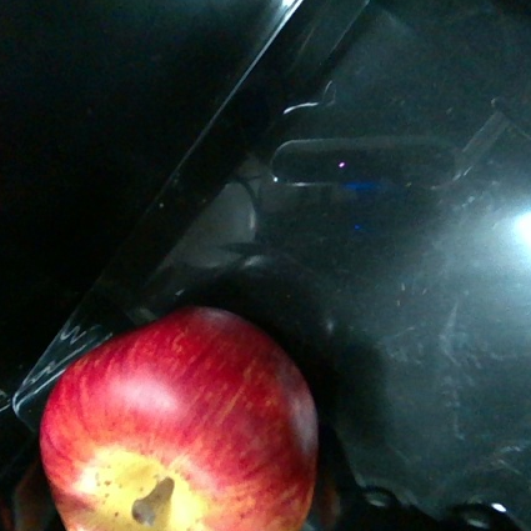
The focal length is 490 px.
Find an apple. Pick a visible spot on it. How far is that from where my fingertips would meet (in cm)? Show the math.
Where the fingertips would meet: at (188, 463), depth ≈ 16.4 cm
Apple: at (180, 427), depth ≈ 10.5 cm
Forward = object depth − fingertip depth = 10.5 − 16.4 = -5.9 cm
Right of the fingertips ≈ 0.2 cm
Down from the fingertips ≈ -3.0 cm
Distance = √(forward² + right² + down²) = √((-5.9)² + 0.2² + (-3.0)²) = 6.6 cm
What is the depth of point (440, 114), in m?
0.133
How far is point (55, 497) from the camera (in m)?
0.122
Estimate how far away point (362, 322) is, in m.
0.152
